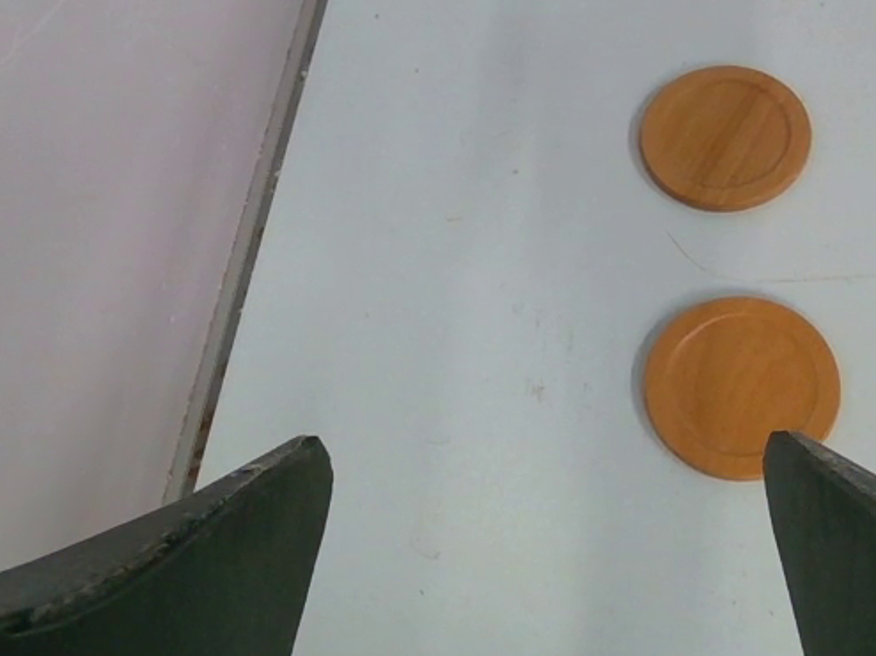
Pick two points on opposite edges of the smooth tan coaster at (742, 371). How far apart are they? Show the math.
Physical size: about 9.1 cm
Opposite edges: (658, 434), (820, 333)
Apparent size = sqrt((820 - 658)^2 + (434 - 333)^2) = 191 px
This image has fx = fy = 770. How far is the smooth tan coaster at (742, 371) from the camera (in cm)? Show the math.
Depth = focal length * physical size / apparent size = 770 * 9.1 / 191 = 36.7 cm
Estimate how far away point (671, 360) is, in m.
0.367
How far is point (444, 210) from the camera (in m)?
0.421
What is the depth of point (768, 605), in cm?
32.8
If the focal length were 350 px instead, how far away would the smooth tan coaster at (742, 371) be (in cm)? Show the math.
Depth = focal length * physical size / apparent size = 350 * 9.1 / 191 = 16.7 cm
